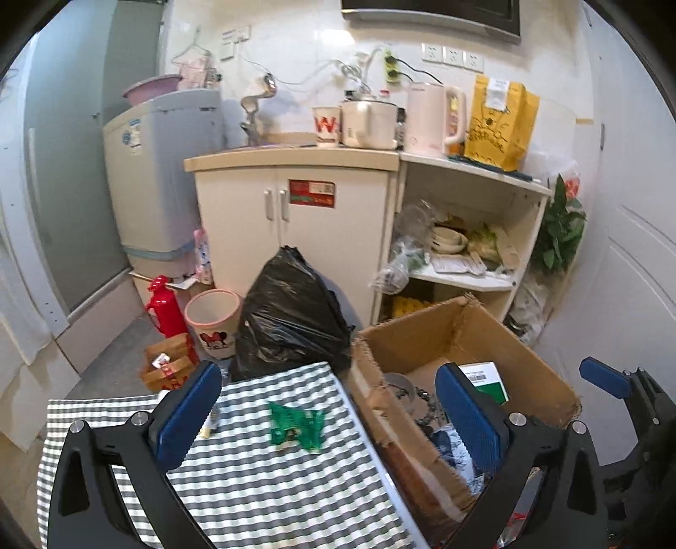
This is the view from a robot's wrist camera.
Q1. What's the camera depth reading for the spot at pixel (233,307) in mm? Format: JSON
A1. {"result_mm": 1026}

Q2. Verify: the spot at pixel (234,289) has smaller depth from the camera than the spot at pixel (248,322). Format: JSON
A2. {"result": false}

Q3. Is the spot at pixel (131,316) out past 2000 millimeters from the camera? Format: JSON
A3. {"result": false}

